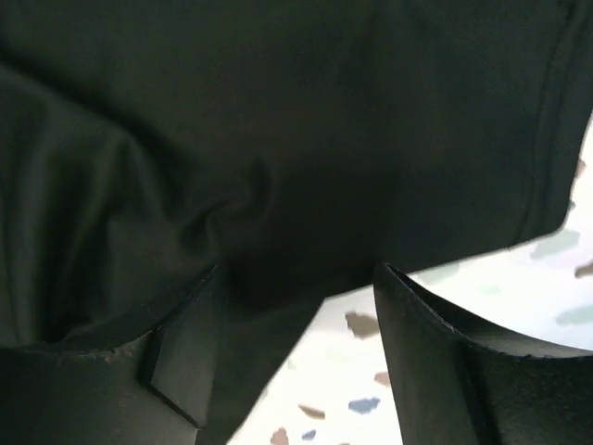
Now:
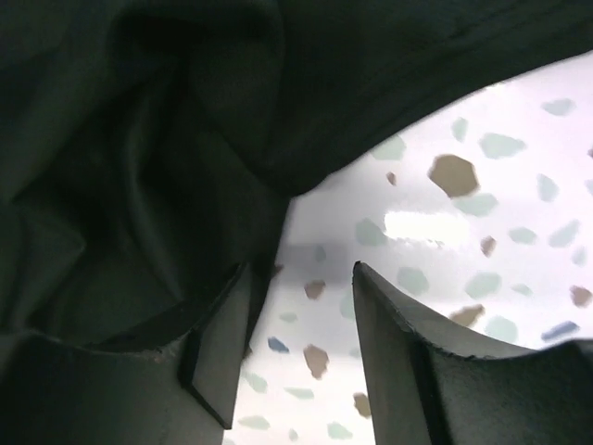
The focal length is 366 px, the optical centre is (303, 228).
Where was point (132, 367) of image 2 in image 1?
on the gripper
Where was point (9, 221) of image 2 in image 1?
out of view
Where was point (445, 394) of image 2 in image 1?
on the gripper
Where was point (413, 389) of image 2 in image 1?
on the gripper
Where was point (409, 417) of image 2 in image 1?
on the gripper
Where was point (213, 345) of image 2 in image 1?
on the gripper
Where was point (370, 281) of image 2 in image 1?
on the gripper
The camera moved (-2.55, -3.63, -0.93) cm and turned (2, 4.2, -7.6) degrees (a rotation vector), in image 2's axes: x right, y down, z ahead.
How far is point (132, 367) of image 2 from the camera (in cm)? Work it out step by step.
In image 1: it moves with the camera, so can't triangulate
Estimated depth: about 4.9 cm
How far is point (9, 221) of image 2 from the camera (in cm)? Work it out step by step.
In image 1: out of view, so can't triangulate
Estimated depth: about 14.6 cm
